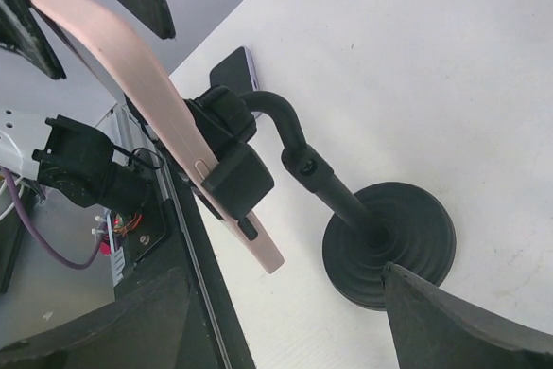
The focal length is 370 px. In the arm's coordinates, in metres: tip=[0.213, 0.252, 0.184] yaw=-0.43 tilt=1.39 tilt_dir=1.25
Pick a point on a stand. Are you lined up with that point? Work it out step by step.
Stand: pixel (392, 221)
Where the gripper would land, going straight down: (407, 343)
Gap right in the image ~ 0.005 m (measured in the arm's xy plane; from this camera angle, the point appears left of the landing spot)
Gap up in the image ~ 0.099 m
Image right, in the arm's axes = (cos(yaw), sin(yaw)) = (cos(-0.43), sin(-0.43)) = (0.909, -0.417)
Image up, in the arm's axes = (-sin(yaw), cos(yaw)) = (0.417, 0.909)
Move = gap right * image right + gap up * image up = 0.005 * (0.909, -0.417) + 0.099 * (0.417, 0.909) = (0.046, 0.088) m
Goal = tip + move = (0.213, 0.252) + (0.046, 0.088) = (0.259, 0.340) m
Distance to move = sqrt(0.046**2 + 0.088**2) = 0.099 m
Lined up (within 0.02 m)? 0.099 >= 0.02, so no
